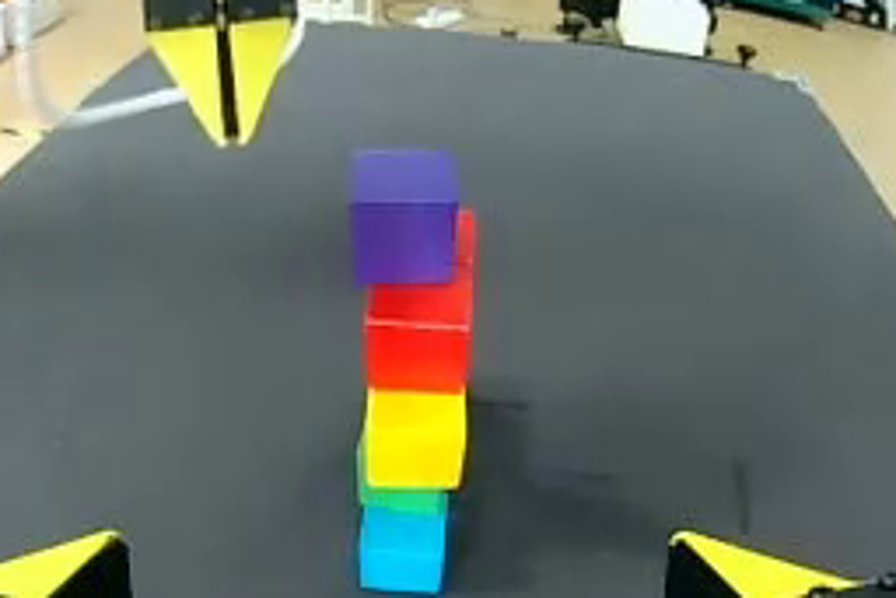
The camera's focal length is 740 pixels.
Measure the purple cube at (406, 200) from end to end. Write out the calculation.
Actual span: about 4.1 cm
Opposite edges: (406, 152), (406, 285)
Span in pixels = 285 - 152 = 133 px
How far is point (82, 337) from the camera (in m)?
0.37
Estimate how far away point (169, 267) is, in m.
0.42
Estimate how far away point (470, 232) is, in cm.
24.7
